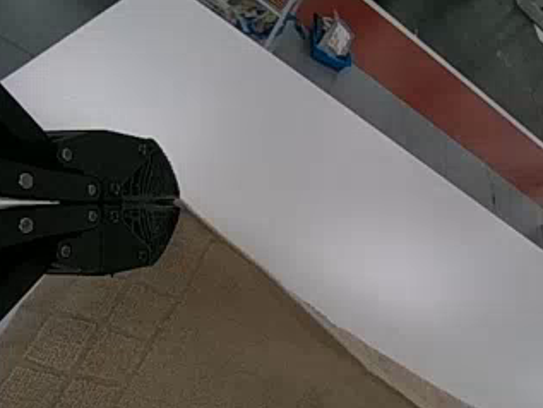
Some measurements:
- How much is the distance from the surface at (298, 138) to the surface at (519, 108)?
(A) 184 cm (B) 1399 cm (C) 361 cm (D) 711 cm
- (C) 361 cm
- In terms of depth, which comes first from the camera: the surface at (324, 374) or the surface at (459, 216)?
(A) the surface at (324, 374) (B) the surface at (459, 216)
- (A) the surface at (324, 374)
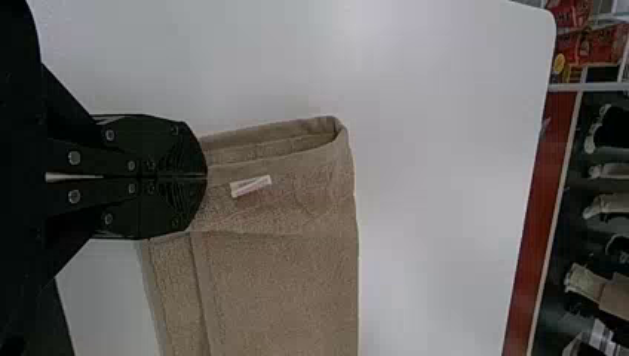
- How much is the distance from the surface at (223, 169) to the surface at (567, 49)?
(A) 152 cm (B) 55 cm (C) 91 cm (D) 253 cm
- (A) 152 cm
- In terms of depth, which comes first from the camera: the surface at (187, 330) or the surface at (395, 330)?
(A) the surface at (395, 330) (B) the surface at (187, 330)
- (B) the surface at (187, 330)
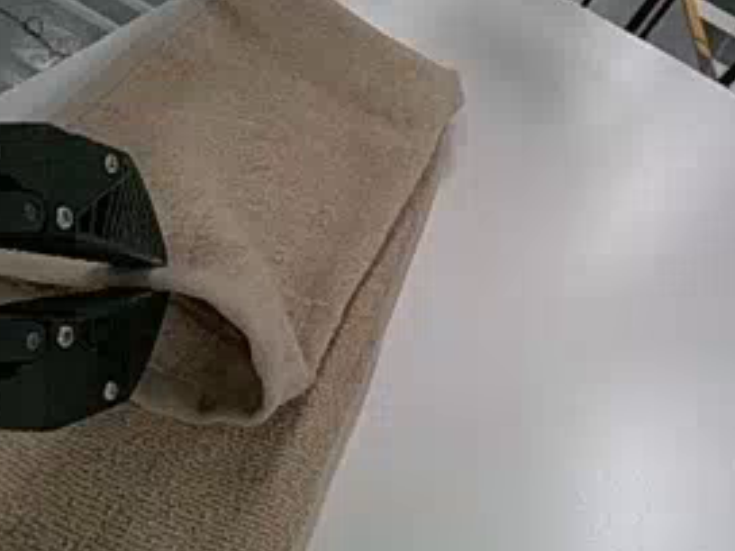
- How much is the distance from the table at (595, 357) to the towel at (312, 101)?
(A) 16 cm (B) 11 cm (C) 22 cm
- (C) 22 cm
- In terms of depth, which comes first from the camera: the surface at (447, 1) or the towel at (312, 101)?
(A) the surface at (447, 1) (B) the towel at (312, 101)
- (B) the towel at (312, 101)
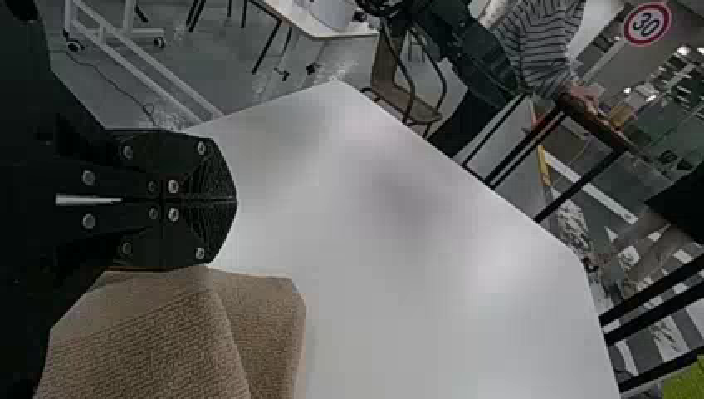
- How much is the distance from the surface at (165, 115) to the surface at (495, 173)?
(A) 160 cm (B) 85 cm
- (A) 160 cm
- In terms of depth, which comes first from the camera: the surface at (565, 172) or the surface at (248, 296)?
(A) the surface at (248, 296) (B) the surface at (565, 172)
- (A) the surface at (248, 296)
